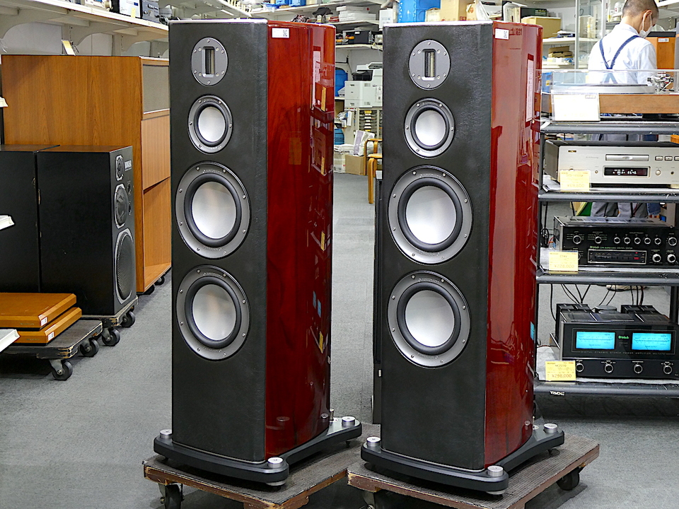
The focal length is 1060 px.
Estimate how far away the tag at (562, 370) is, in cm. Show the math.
Edges: (545, 370), (575, 370)
True size ~ 10.4 cm
Apparent size = 575 - 545 = 30 px
Depth = focal length * true size / apparent size = 1060 * 10.4 / 30 = 367.5 cm
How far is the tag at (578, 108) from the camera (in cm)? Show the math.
Edges: (551, 107), (599, 107)
True size ~ 15.7 cm
Apparent size = 599 - 551 = 48 px
Depth = focal length * true size / apparent size = 1060 * 15.7 / 48 = 346.7 cm
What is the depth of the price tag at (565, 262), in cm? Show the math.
Edges: (548, 261), (578, 261)
True size ~ 10.0 cm
Apparent size = 578 - 548 = 30 px
Depth = focal length * true size / apparent size = 1060 * 10.0 / 30 = 353.3 cm
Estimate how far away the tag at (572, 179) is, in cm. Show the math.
Edges: (559, 180), (590, 180)
True size ~ 10.3 cm
Apparent size = 590 - 559 = 31 px
Depth = focal length * true size / apparent size = 1060 * 10.3 / 31 = 352.2 cm
